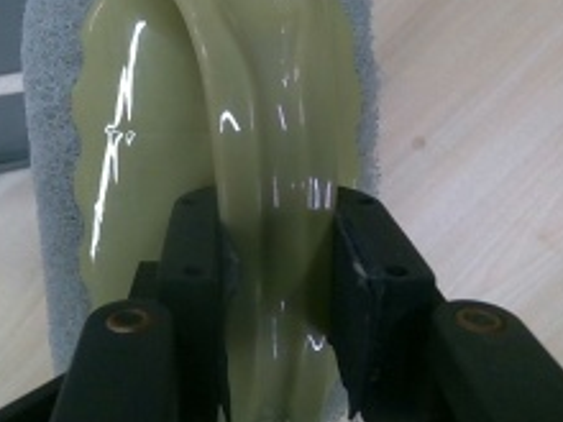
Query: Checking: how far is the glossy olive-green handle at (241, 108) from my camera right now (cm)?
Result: 9.3 cm
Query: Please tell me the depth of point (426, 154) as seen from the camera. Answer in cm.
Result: 26.4 cm
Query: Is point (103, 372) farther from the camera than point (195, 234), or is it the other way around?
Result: point (195, 234)
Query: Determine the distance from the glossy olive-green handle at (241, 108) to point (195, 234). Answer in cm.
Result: 2.3 cm
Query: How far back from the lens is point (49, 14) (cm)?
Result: 10.3 cm
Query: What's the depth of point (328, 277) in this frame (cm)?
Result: 10.0 cm
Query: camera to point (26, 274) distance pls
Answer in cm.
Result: 22.6 cm
